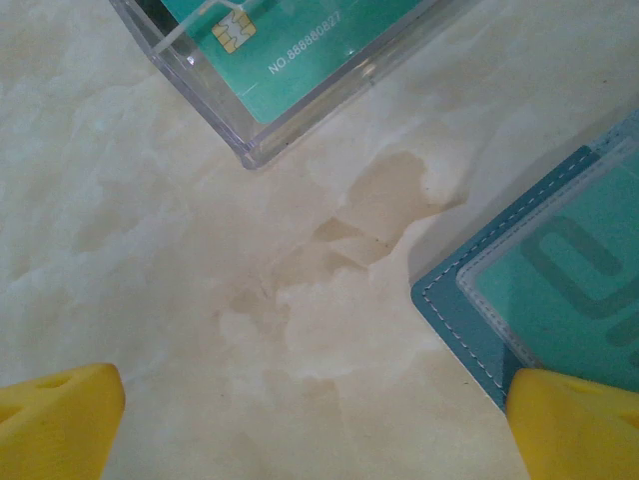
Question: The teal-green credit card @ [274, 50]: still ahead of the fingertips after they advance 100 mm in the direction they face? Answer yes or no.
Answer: no

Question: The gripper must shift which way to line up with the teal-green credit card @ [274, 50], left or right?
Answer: left

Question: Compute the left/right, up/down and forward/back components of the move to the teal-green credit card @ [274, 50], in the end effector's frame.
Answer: left 13 mm, up 72 mm and forward 62 mm

